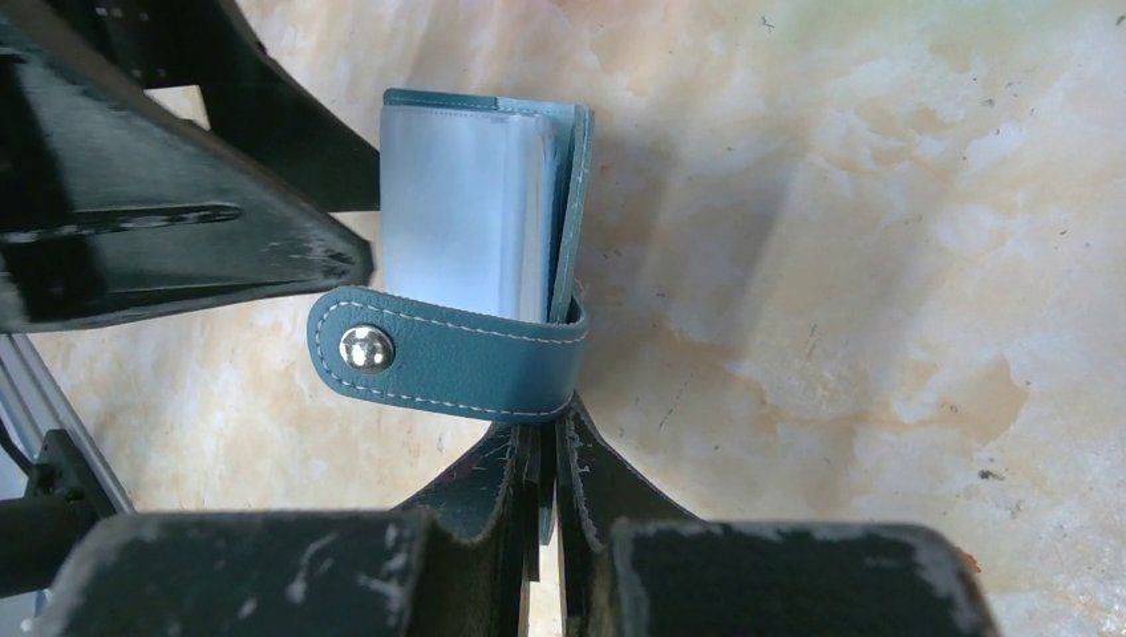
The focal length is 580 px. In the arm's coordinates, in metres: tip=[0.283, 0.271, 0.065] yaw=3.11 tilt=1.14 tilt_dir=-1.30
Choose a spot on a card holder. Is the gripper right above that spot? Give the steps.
Card holder: pixel (458, 344)
Going straight down, the gripper lands at: (547, 401)
Gap right in the image ≈ 0.015 m (measured parallel to the ground, though from here the point appears left of the landing spot)
Gap up in the image ≈ 0.008 m
Image right, in the arm's axes = (cos(yaw), sin(yaw)) = (cos(3.11), sin(3.11)) = (-1.000, 0.032)
Image up, in the arm's axes = (-sin(yaw), cos(yaw)) = (-0.032, -1.000)
Move = gap right × image right + gap up × image up = 0.015 × (-1.000, 0.032) + 0.008 × (-0.032, -1.000) = (-0.015, -0.008) m
Target = tip + move = (0.283, 0.271) + (-0.015, -0.008) = (0.268, 0.263) m
Distance to move = √((-0.015)² + (-0.008)²) = 0.017 m
Lined up (within 0.02 m)? 0.017 < 0.02, so yes
